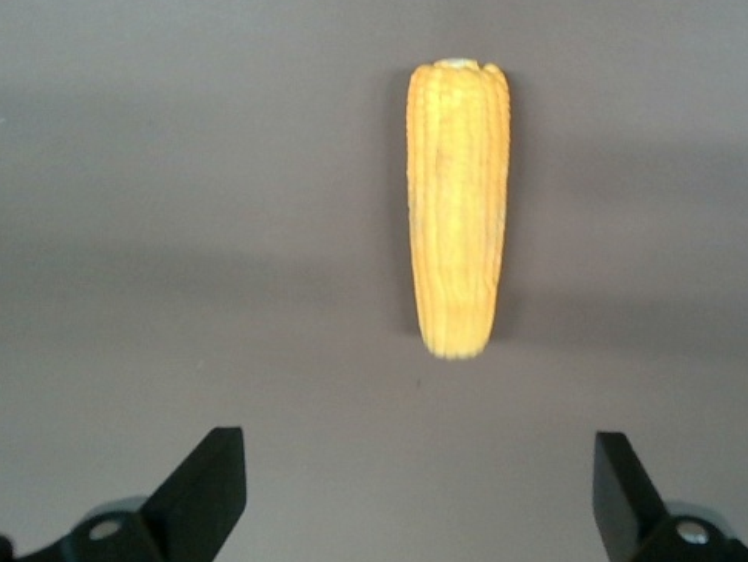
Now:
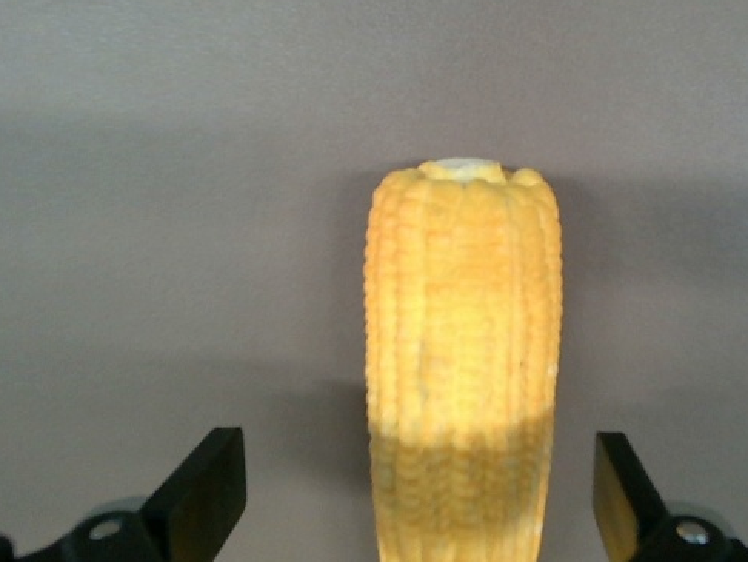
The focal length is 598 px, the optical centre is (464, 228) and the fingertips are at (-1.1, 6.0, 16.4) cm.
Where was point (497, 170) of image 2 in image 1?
[475, 63]
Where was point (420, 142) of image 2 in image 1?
[433, 51]
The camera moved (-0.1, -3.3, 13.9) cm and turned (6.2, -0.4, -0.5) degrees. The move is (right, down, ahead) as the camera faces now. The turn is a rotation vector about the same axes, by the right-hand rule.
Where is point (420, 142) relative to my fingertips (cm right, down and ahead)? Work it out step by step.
In image 1: (433, 51)
Lens distortion: small, but the shift is too small to rely on once the turn is undone
Depth by eye ≈ 17.5 cm
Right of the camera = (x - centre x) * depth / focal length = (420 - 464) * 17.5 / 598 = -1.3 cm
Down from the camera = (y - centre y) * depth / focal length = (142 - 228) * 17.5 / 598 = -2.5 cm
Offset = (right, down, depth) - fingertips = (-1.3, -2.5, 17.5) - (-1.1, 6.0, 16.4) = (-0.2, -8.5, 1.1) cm
Would the fingertips close on that exact spot? no
